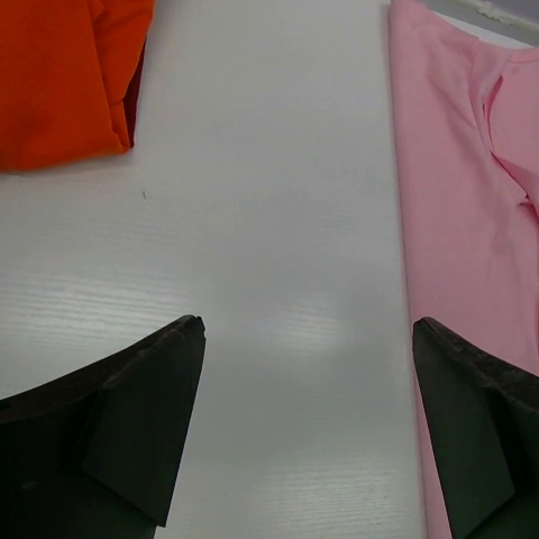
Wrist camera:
[INFO] fingers to the pink cloth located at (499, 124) forward along the gripper's pointing direction: 12.5 inches
[INFO] fingertip-to-orange t-shirt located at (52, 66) lateral offset: left 6.7 inches
[INFO] forward end effector travel left to the orange t-shirt: 7.8 inches
